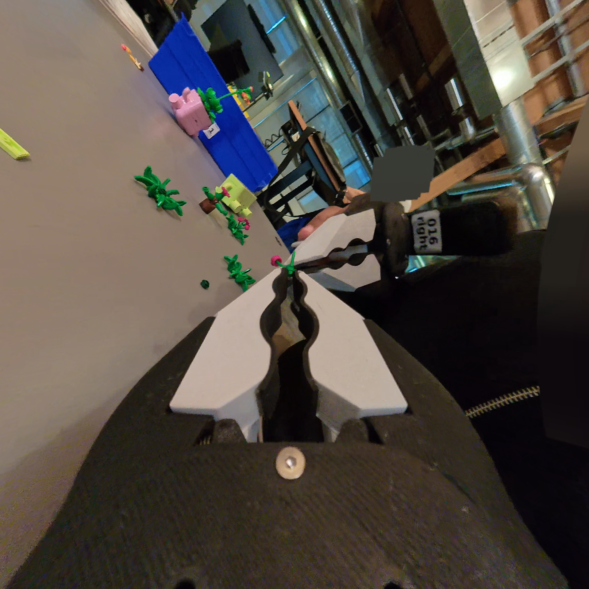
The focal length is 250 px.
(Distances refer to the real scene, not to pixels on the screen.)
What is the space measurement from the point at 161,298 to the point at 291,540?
0.488ft

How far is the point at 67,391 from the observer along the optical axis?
8.9cm

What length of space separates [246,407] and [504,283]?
0.300 metres

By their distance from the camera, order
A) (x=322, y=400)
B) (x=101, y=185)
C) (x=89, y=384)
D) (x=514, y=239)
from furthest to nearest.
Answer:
(x=514, y=239)
(x=101, y=185)
(x=89, y=384)
(x=322, y=400)

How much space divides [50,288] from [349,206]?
0.594 feet

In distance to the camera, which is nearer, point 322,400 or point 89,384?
point 322,400

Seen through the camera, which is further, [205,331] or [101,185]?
[101,185]

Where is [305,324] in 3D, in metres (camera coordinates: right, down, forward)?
(0.005, 0.013, 0.110)

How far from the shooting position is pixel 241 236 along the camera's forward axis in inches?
14.45

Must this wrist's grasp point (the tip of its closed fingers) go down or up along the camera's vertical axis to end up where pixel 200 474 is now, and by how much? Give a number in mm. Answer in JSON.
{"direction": "down", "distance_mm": 50}

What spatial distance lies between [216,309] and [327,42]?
6502 mm

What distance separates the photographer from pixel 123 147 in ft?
0.713

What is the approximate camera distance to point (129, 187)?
19.3 cm

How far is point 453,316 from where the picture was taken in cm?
28.7

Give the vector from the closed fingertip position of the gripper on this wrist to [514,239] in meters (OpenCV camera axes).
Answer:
(0.168, -0.028, 0.036)

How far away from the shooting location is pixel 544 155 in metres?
2.513

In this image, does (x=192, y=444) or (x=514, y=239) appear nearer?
(x=192, y=444)

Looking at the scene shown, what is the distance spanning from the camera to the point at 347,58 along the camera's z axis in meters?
4.399

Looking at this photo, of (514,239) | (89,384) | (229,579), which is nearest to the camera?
(229,579)

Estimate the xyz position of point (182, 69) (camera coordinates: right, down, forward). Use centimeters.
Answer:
(-20.7, -41.7, 45.9)

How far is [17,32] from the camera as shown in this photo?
17.3cm

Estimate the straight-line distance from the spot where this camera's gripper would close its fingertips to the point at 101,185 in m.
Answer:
0.142

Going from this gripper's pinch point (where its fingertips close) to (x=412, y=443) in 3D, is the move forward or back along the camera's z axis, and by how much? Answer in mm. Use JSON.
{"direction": "back", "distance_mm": 95}

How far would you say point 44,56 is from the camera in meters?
0.185

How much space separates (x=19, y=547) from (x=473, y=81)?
3.313 m

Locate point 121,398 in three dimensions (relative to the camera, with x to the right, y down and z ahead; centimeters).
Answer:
(-7.3, 4.4, 10.4)

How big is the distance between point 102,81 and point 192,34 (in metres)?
0.312
